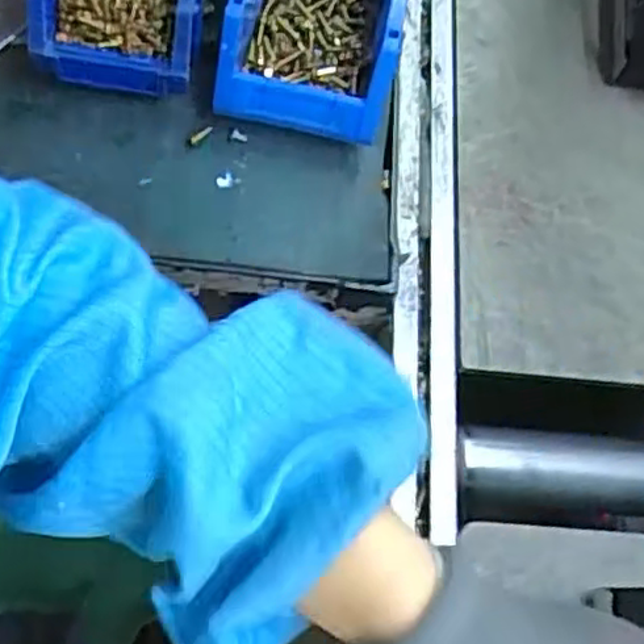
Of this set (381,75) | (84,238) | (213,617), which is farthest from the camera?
(381,75)

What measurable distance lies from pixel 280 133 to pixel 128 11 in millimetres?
125

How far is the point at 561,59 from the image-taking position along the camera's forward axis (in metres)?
0.61

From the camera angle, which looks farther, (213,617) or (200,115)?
(200,115)

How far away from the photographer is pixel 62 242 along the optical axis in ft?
0.90

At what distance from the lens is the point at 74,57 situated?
19.00 inches

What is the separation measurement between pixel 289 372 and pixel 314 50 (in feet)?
1.05

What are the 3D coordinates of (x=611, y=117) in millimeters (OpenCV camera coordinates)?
(213, -151, 594)

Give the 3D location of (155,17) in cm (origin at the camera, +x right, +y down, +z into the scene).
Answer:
(-10.6, -19.4, 49.3)

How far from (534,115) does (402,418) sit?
0.38 m

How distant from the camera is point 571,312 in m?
0.54

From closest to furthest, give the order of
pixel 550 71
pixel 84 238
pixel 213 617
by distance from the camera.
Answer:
pixel 213 617 < pixel 84 238 < pixel 550 71

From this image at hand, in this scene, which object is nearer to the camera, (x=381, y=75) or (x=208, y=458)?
(x=208, y=458)

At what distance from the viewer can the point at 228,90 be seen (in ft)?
1.63

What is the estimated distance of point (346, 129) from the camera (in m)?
0.52

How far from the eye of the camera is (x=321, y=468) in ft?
0.84

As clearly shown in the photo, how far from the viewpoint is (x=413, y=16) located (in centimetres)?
60.2

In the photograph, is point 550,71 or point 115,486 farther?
point 550,71

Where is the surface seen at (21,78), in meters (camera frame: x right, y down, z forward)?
(-0.202, -0.164, 0.519)

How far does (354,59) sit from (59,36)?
0.631ft

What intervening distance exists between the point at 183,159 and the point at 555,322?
26.5cm

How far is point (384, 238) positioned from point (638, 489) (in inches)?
8.94

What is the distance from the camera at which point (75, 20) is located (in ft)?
1.59
